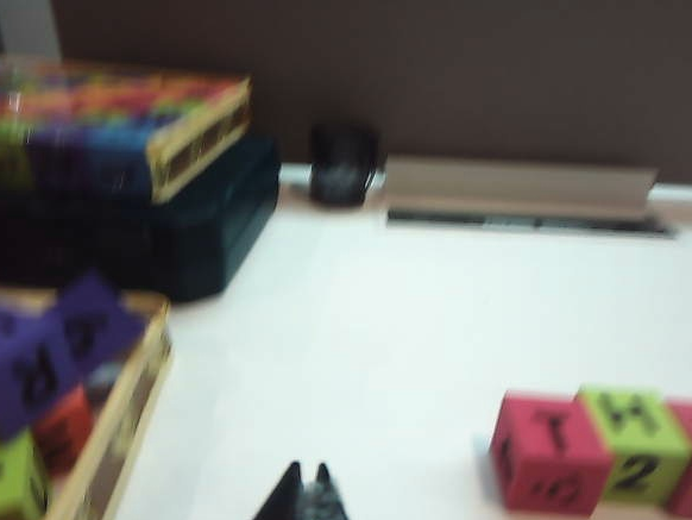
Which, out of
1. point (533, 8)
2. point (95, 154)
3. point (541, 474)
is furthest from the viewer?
point (533, 8)

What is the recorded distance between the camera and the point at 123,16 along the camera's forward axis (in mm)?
673

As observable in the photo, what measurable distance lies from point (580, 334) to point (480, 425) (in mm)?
162

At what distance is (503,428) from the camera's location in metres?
0.330

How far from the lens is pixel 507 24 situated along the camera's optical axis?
65.8cm

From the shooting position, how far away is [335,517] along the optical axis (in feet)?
0.266

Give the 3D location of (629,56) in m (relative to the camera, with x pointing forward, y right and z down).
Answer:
(0.675, 0.356, -0.255)

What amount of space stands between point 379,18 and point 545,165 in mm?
293

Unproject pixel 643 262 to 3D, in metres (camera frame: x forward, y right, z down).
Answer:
(0.612, 0.341, 0.003)

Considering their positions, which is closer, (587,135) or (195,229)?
(195,229)

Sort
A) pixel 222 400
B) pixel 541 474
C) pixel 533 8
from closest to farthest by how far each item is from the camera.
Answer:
pixel 541 474, pixel 222 400, pixel 533 8

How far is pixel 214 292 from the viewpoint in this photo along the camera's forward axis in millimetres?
499

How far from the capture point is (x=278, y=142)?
0.752 meters

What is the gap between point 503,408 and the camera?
0.332m

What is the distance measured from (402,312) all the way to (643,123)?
47.4 centimetres

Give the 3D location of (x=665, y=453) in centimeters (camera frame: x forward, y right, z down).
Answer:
(29.9, 17.9, 10.9)

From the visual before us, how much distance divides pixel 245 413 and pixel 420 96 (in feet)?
1.614

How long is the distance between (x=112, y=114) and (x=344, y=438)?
0.363m

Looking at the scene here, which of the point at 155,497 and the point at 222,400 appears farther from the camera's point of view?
the point at 222,400

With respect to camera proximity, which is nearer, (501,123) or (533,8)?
(533,8)

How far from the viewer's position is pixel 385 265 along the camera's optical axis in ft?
1.887

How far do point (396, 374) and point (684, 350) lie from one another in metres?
0.259

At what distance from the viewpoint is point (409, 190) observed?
0.739 meters
